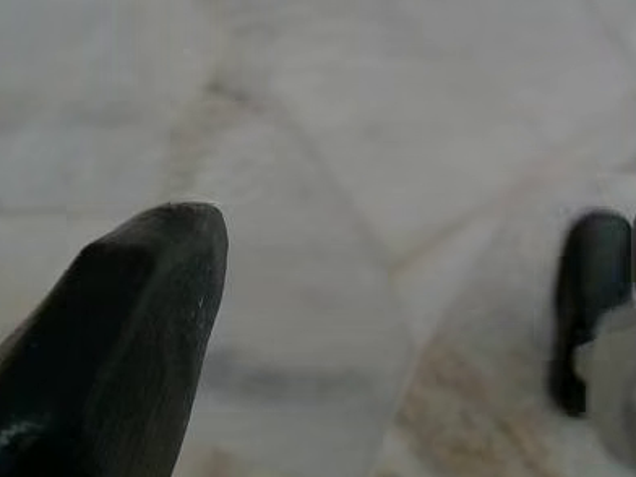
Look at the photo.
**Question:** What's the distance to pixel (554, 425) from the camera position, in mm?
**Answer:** 621

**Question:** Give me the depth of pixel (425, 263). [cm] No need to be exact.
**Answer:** 66

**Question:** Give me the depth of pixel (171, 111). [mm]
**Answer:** 767

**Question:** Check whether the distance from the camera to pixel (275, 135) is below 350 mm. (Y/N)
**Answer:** N

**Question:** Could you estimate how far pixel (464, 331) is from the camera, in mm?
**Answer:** 646

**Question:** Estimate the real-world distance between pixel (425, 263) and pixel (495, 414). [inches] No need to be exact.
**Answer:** 6

